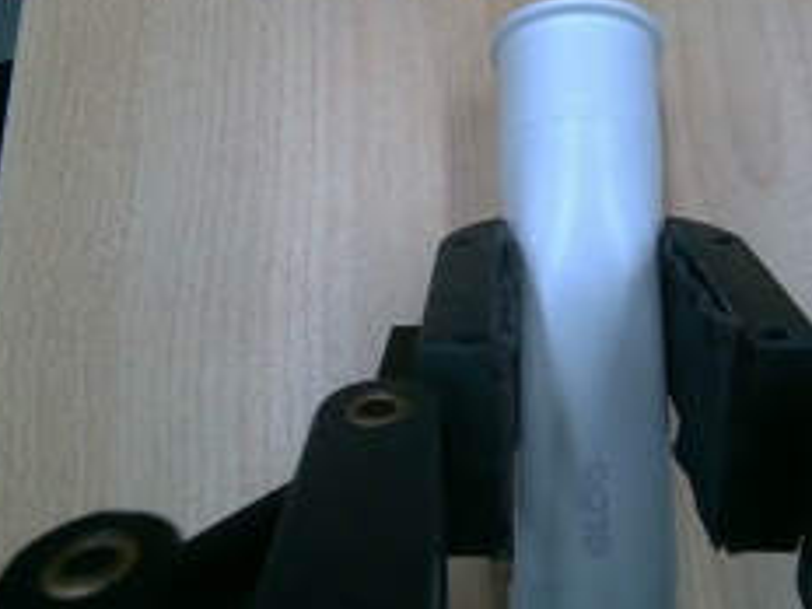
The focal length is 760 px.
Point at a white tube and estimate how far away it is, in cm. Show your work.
Location: (575, 47)
Edges: (523, 324), (660, 320)
Size in pixels = √((660 − 523)² + (324 − 320)²) = 137 px
Actual size ≈ 1.5 cm
Distance from the camera = focal length × actual size ÷ size in pixels = 760 × 1.5 ÷ 137 = 8.3 cm
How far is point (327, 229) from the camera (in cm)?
12.1
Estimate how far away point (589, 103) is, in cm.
8.5
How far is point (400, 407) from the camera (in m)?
0.066
